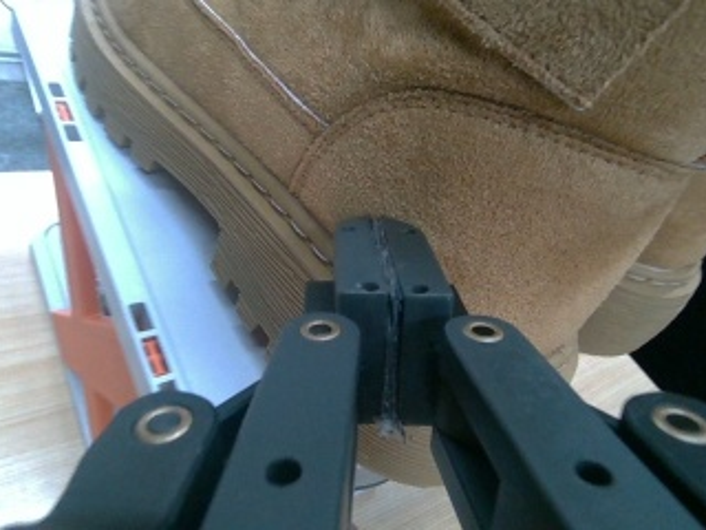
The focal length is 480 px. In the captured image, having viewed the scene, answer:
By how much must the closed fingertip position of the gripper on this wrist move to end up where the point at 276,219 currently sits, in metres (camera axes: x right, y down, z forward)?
(-0.028, -0.014, 0.017)

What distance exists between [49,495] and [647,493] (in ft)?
0.928

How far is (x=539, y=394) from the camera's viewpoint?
2.44 inches

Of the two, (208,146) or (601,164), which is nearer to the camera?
(601,164)

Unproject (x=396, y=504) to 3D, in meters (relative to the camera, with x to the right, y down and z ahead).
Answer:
(0.028, 0.157, 0.313)

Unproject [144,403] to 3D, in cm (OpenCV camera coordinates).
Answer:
(-2.7, 1.8, 6.2)

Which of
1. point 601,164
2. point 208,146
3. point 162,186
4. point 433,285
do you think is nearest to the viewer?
point 433,285

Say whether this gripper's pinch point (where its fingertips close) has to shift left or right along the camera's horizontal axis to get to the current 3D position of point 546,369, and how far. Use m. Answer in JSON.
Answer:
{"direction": "right", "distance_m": 0.019}

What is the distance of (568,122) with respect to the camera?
11.2 centimetres

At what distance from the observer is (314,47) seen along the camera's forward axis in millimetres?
125

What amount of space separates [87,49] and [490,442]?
0.600ft

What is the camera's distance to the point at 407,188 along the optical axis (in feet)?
0.363

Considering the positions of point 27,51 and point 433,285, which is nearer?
point 433,285

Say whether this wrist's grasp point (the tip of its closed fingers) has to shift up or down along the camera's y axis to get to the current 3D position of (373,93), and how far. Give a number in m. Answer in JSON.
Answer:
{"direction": "up", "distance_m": 0.043}

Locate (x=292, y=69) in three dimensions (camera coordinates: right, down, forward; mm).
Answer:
(-17, -53, 130)

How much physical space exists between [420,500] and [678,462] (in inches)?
11.87

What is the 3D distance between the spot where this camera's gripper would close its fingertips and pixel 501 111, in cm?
4.7

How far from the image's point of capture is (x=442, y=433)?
0.265 ft

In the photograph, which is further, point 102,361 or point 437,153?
point 102,361

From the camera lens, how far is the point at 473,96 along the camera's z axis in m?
0.106

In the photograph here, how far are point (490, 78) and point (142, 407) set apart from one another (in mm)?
99

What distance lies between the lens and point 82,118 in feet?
0.573

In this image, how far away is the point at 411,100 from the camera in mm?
102

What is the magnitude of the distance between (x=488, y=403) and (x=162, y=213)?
136 mm

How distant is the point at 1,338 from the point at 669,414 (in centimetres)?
33.0

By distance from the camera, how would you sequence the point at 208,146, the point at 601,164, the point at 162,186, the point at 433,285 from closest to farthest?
the point at 433,285
the point at 601,164
the point at 208,146
the point at 162,186

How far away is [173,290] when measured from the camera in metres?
0.142
